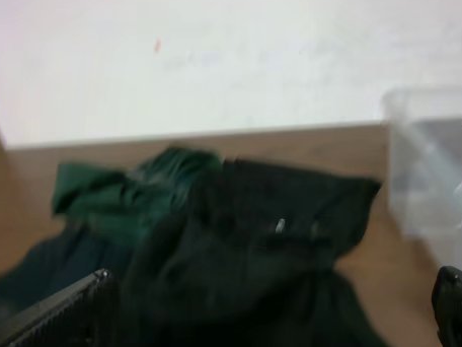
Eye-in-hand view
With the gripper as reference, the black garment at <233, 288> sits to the left.
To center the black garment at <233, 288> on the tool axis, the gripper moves 2.4 cm to the left and 10.3 cm down.
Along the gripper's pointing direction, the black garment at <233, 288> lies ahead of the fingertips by 9.8 cm.
